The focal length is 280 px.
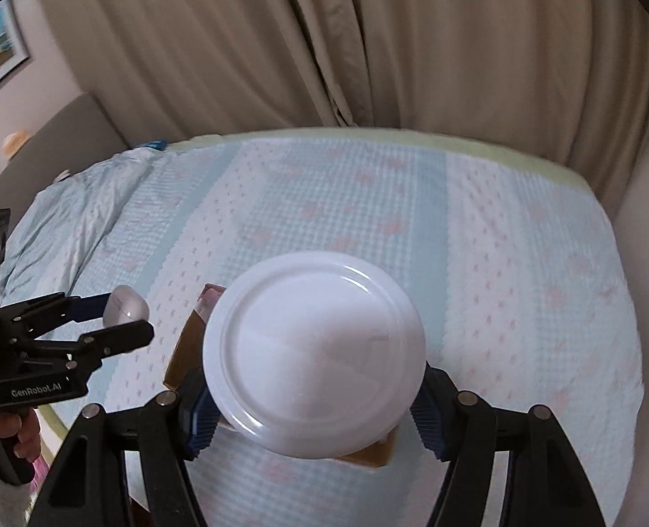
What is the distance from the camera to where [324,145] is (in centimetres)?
67.5

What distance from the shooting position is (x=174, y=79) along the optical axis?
2.378 feet

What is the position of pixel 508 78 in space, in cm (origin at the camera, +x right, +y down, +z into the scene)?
(45.6, -45.2, 44.9)

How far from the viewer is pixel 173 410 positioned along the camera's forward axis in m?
0.066

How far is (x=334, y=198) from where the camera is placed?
0.563 m

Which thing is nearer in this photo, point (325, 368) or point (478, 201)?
point (325, 368)

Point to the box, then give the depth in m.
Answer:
[185,351], 0.353 m

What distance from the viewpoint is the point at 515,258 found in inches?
16.38

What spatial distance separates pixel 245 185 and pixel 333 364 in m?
0.641

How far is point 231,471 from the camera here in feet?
1.002

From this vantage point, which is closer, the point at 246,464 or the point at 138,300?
the point at 138,300

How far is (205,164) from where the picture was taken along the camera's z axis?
0.743 m

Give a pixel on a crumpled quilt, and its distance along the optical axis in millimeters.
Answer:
(83, 219), 615 millimeters

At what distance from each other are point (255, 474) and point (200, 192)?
2.135 ft

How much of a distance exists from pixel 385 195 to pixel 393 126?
0.383m

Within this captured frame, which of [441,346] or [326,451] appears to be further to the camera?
[441,346]

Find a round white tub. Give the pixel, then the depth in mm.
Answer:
(314, 355), 76 mm

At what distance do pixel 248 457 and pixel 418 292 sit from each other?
0.362m

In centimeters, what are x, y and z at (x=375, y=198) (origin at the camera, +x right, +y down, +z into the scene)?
(10.4, -13.2, 54.4)

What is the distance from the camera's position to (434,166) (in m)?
0.568
